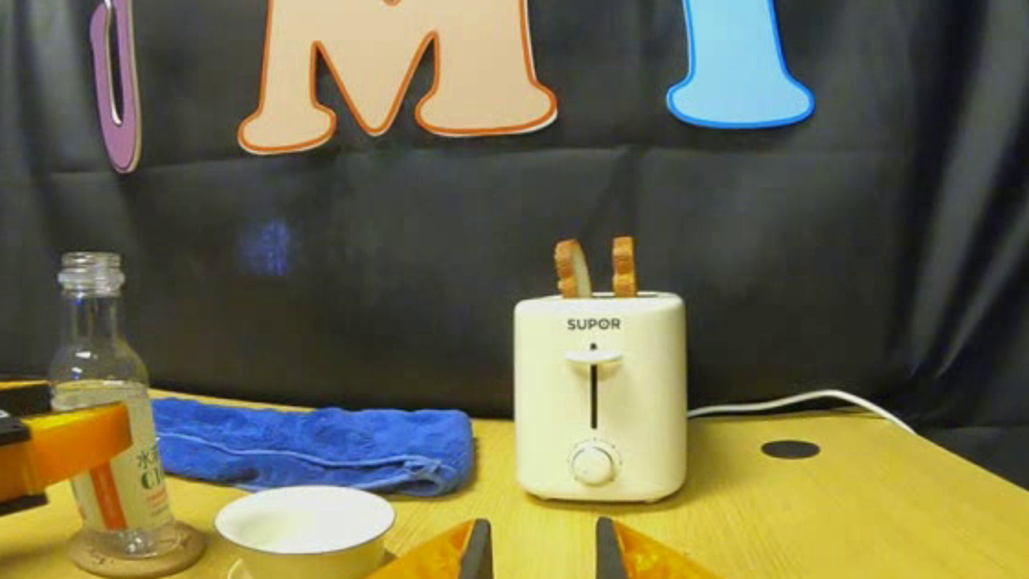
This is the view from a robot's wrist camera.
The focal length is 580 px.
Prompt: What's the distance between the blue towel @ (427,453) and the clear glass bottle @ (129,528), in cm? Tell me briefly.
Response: Approximately 25.0 centimetres.

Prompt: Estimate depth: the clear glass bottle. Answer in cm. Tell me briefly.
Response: Estimated at 24.4 centimetres.

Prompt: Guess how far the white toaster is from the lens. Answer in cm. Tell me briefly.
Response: Looks like 39.8 centimetres.

